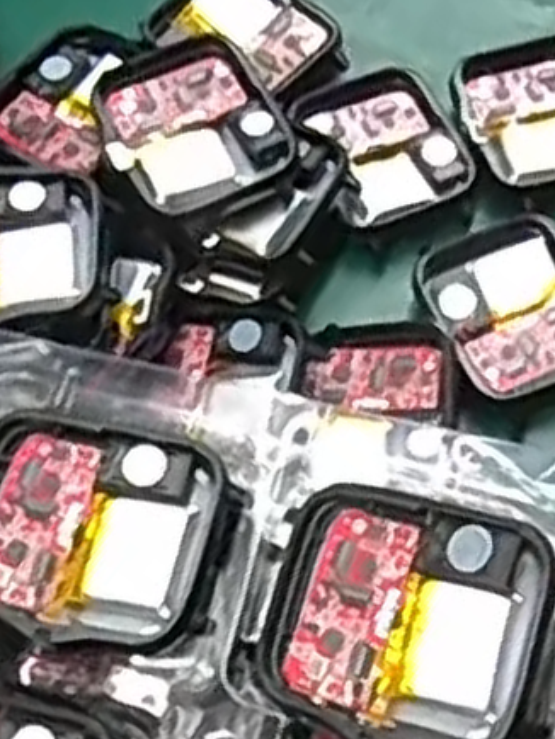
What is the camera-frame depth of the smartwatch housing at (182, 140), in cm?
27.7
